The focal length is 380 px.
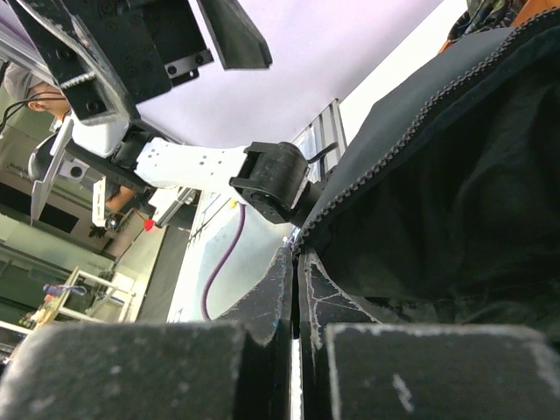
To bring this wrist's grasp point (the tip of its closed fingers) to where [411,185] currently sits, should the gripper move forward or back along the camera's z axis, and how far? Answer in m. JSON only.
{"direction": "forward", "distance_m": 0.072}

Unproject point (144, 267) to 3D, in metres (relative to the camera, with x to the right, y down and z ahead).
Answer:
(-1.668, 0.714, 4.785)

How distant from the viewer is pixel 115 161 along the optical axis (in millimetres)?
577

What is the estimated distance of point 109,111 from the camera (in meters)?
0.216

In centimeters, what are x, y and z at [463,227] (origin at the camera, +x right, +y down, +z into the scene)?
(11.8, 1.1, 23.5)

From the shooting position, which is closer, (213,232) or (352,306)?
(352,306)

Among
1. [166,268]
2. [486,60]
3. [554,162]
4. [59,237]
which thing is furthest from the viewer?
[59,237]

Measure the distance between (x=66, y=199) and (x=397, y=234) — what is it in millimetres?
5418

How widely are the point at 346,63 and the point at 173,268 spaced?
12.158 feet

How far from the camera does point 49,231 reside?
483.6cm

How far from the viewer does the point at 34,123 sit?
4.300m

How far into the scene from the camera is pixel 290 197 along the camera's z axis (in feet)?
1.484

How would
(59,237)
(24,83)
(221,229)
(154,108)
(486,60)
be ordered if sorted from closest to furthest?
1. (486,60)
2. (154,108)
3. (221,229)
4. (24,83)
5. (59,237)

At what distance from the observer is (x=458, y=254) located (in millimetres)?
240

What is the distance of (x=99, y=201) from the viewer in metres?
1.350

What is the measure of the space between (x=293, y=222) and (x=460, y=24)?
300mm

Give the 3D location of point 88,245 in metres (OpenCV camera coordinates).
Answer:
(-2.488, 0.465, 5.066)

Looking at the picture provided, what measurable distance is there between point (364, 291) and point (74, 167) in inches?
32.83

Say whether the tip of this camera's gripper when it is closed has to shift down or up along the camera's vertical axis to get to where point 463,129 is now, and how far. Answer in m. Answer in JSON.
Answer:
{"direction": "up", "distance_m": 0.064}

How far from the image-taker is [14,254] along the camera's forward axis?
179.64 inches

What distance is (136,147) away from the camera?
581 mm

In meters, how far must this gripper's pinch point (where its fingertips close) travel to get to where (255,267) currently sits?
0.519

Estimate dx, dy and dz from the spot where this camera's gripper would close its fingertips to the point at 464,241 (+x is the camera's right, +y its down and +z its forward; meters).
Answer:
(0.113, 0.003, 0.089)

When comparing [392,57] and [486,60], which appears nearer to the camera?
[486,60]

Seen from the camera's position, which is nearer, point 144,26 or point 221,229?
point 144,26

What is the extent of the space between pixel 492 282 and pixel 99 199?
134.3 cm

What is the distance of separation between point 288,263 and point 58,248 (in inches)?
215.88
